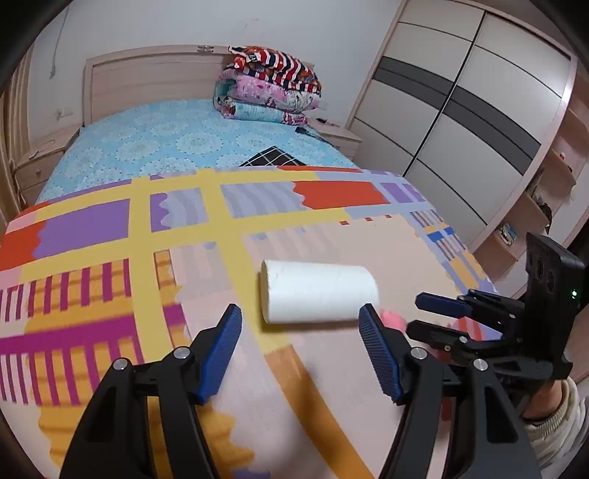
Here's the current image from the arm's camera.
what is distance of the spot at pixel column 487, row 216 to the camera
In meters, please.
1.205

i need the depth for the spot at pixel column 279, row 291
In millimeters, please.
160

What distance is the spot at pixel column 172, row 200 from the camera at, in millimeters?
219

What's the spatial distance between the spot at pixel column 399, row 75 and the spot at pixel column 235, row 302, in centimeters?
228.8

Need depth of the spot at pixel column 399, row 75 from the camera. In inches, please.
56.8

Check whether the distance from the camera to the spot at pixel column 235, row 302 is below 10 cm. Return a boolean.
False

